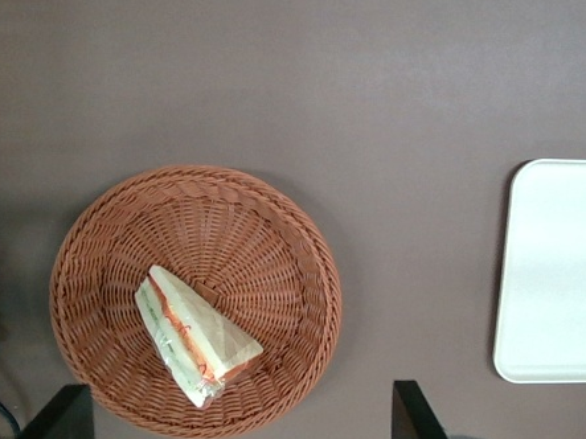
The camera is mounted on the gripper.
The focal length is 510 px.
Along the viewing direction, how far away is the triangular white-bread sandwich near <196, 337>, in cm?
48.0cm from the camera.
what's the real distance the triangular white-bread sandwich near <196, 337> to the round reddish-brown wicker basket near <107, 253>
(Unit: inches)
Roughly 5.7in in a straight line.
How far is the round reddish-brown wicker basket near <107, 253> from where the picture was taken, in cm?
The round reddish-brown wicker basket near <107, 253> sits about 54.7cm away.
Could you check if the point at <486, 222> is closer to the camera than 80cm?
yes
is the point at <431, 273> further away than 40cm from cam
yes
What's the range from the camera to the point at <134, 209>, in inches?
I'd say 20.8in.
